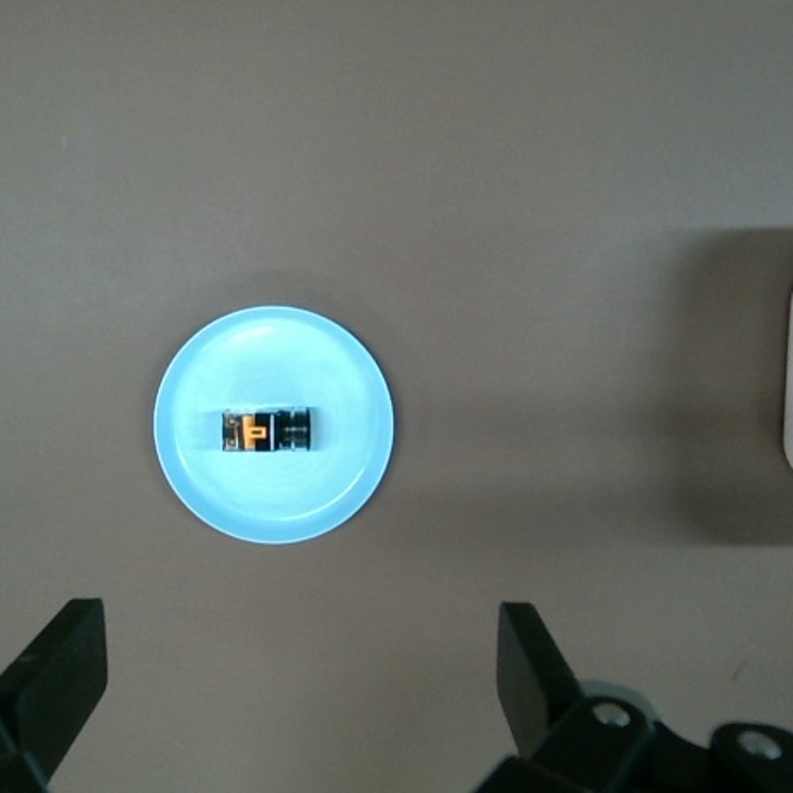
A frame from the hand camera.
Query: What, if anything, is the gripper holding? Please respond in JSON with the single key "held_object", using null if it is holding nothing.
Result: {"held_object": null}
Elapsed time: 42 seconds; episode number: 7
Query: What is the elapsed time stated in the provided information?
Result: The stated elapsed time is 42 seconds.
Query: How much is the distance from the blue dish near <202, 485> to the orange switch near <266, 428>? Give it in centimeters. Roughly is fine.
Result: 8 centimetres
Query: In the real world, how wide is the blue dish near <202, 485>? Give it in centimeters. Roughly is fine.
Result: 19 centimetres
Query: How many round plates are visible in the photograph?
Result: One plate
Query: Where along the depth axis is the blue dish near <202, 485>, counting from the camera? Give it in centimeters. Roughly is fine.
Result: 54 centimetres
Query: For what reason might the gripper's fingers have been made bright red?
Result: The gripper's fingers are black, not bright red.
